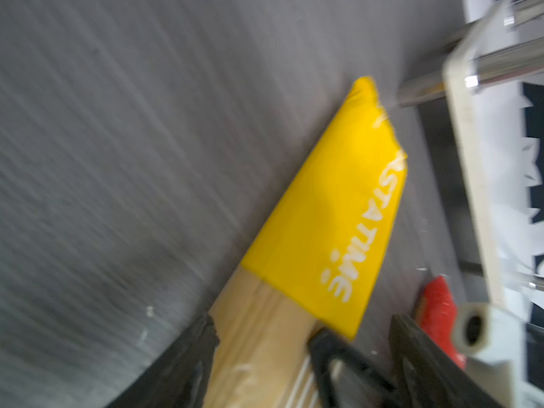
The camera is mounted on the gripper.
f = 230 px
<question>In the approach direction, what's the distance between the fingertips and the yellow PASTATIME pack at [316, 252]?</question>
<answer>4.4 cm</answer>
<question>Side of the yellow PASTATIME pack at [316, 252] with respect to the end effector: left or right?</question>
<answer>right</answer>
